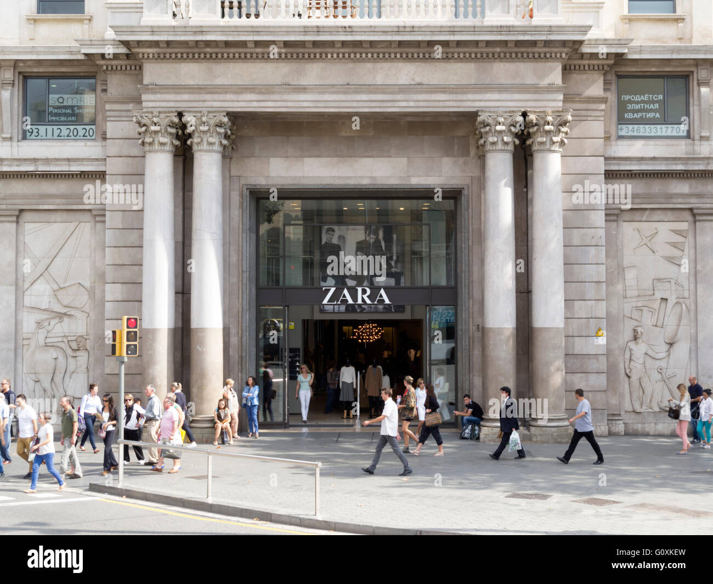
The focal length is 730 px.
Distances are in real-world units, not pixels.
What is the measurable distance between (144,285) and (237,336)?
10.3ft

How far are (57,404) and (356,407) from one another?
9285 mm

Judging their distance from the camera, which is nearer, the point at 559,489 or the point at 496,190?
the point at 559,489

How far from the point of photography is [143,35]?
1983 centimetres

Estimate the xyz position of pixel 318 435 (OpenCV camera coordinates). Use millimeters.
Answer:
(-1111, 4240, 21500)

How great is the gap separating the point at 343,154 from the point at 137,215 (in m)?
6.44

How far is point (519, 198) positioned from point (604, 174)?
2.75 m

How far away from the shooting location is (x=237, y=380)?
21781mm

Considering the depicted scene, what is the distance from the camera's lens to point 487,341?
67.2 feet

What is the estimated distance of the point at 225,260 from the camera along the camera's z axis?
21.8 m

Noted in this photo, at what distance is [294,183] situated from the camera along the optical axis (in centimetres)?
2223

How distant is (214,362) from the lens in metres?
20.4

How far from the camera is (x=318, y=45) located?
2020 cm

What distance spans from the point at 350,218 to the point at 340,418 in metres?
6.70

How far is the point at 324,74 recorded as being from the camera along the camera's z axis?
67.4 feet

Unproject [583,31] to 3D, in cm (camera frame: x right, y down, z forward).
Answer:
(621, -711, 1986)

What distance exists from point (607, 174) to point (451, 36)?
6.65 meters

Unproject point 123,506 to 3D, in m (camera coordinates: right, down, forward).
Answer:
(-4.11, 3.78, 12.80)

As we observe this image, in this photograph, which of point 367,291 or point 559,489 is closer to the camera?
point 559,489

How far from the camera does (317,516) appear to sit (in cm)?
1134
